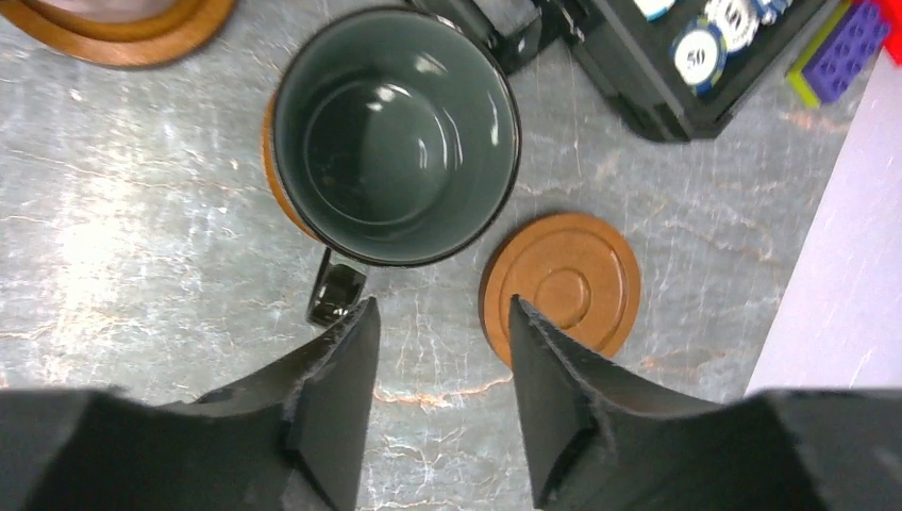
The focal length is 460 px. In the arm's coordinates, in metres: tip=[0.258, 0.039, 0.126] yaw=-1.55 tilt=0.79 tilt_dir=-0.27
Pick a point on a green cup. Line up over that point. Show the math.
Green cup: pixel (396, 119)
Spot straight below the gripper: (387, 257)
Gap right in the image ≈ 0.004 m
Gap up in the image ≈ 0.074 m
Image right, in the arm's axes = (cos(yaw), sin(yaw)) = (cos(-1.55), sin(-1.55)) = (0.021, -1.000)
Image up, in the arm's axes = (-sin(yaw), cos(yaw)) = (1.000, 0.021)
Move = gap right × image right + gap up × image up = 0.004 × (0.021, -1.000) + 0.074 × (1.000, 0.021) = (0.074, -0.002) m
Goal = tip + move = (0.258, 0.039) + (0.074, -0.002) = (0.332, 0.037) m
Distance to move = √(0.074² + (-0.002)²) = 0.074 m
Lined up before the move (within 0.02 m)? 0.074 ≥ 0.02, so no
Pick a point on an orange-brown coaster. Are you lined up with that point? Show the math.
Orange-brown coaster: pixel (565, 265)
Spot straight below the gripper: (387, 257)
Gap right in the image ≈ 0.110 m
Gap up in the image ≈ -0.009 m
Image right, in the arm's axes = (cos(yaw), sin(yaw)) = (cos(-1.55), sin(-1.55)) = (0.021, -1.000)
Image up, in the arm's axes = (-sin(yaw), cos(yaw)) = (1.000, 0.021)
Move = gap right × image right + gap up × image up = 0.110 × (0.021, -1.000) + (-0.009) × (1.000, 0.021) = (-0.007, -0.110) m
Goal = tip + move = (0.258, 0.039) + (-0.007, -0.110) = (0.251, -0.071) m
Distance to move = √((-0.007)² + (-0.110)²) = 0.110 m
Lined up (within 0.02 m)? 0.110 ≥ 0.02, so no
